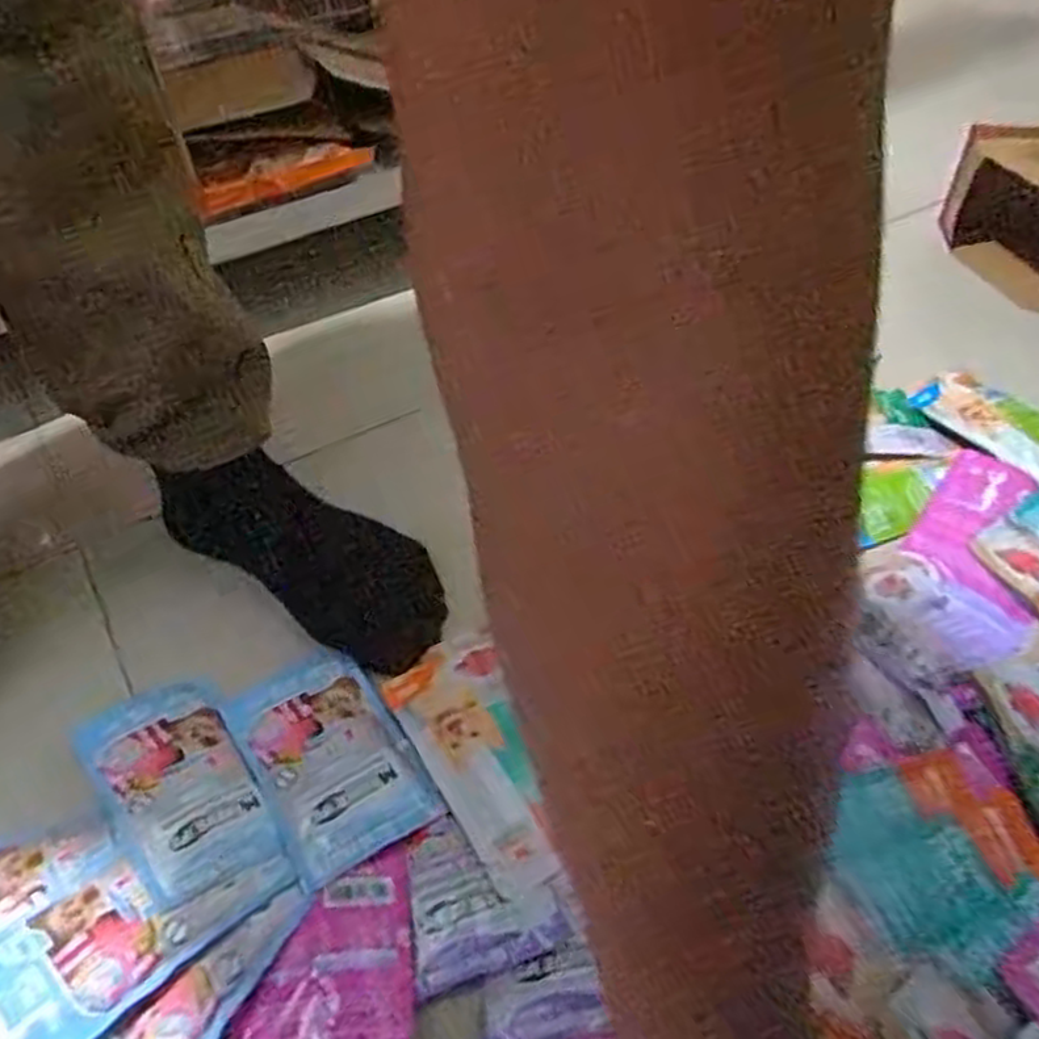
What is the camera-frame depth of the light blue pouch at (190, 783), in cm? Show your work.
Opposite edges: (136, 695), (219, 882)
Actual size across the line of sight ≈ 11.6 cm
Size in pixels = √((219 − 136)² + (882 − 695)²) = 205 px
Focal length ≈ 890 px
Depth = focal length × actual size ÷ size in pixels = 890 × 11.6 ÷ 205 = 50.4 cm
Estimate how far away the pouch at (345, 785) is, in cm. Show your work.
Opposite edges: (281, 671), (381, 851)
Actual size across the line of sight ≈ 12.1 cm
Size in pixels = √((381 − 281)² + (851 − 671)²) = 206 px
Depth = focal length × actual size ÷ size in pixels = 890 × 12.1 ÷ 206 = 52.3 cm
